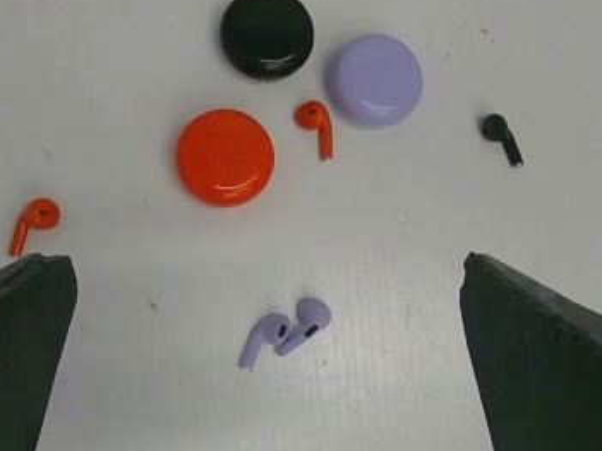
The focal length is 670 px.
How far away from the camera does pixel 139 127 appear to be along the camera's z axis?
1.101 feet

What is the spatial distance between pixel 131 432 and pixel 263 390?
66 millimetres

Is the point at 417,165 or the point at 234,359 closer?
the point at 234,359

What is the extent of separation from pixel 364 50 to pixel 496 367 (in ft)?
0.805

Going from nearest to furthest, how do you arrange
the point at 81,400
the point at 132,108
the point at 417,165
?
the point at 81,400, the point at 132,108, the point at 417,165

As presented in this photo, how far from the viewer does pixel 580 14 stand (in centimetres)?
39.3

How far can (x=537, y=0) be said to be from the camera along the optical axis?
0.389 m

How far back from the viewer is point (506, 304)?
123 mm

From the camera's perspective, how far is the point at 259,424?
0.330m

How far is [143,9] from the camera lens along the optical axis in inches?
13.52

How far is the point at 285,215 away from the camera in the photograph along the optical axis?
345mm

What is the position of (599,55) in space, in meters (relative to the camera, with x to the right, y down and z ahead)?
(0.172, -0.098, 0.392)

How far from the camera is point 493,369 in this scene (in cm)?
13.1

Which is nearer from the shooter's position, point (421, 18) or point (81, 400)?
point (81, 400)

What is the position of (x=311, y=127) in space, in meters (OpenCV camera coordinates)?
(0.005, -0.051, 0.347)

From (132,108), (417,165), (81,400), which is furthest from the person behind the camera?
(417,165)

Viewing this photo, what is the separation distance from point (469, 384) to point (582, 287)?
0.083 m

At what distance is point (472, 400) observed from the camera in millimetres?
352

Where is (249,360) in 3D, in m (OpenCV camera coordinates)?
(-0.025, 0.066, 0.331)

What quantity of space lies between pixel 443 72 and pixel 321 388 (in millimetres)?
181

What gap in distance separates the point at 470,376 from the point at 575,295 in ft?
0.242

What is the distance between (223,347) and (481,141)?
0.176 m

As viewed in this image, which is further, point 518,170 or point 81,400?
point 518,170
